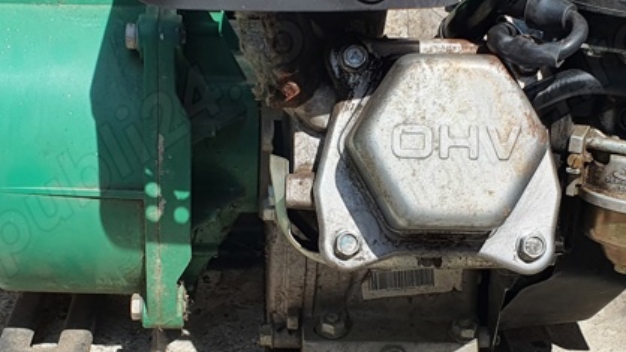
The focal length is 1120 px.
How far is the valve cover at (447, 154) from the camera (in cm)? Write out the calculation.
Edges: (346, 143), (548, 143)
Actual span ≈ 9.5 cm
Span in pixels = 548 - 346 = 202 px
Distance = focal length · actual span / span in pixels = 1120 · 9.5 / 202 = 52.7 cm
